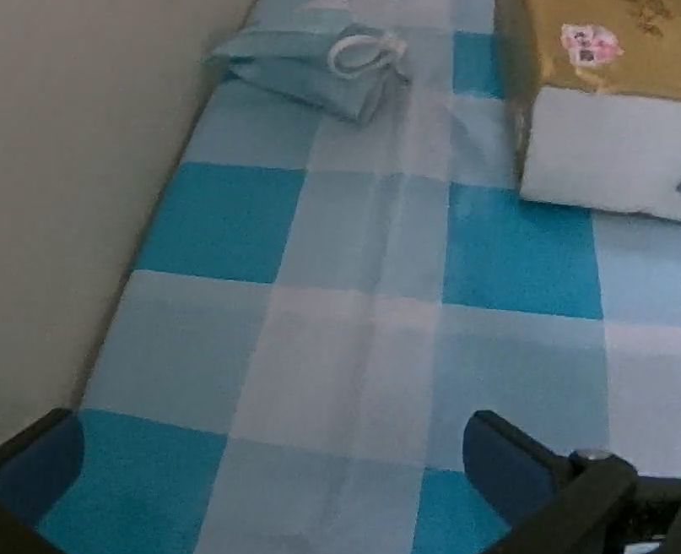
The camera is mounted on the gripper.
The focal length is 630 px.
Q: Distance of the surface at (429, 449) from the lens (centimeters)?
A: 17.9
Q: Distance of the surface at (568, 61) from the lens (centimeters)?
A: 19.3
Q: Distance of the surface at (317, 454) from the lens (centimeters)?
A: 17.9
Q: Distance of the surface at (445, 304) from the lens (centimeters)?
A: 21.1
